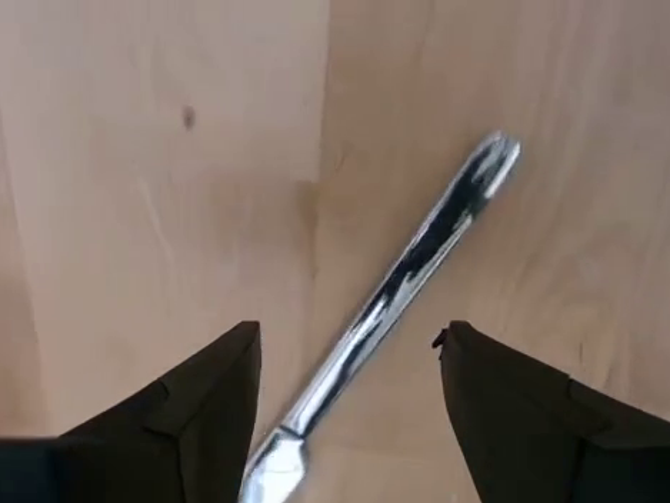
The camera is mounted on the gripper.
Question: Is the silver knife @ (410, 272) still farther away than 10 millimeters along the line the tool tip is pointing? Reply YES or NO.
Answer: YES.

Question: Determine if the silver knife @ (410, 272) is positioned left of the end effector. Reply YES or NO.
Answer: NO.

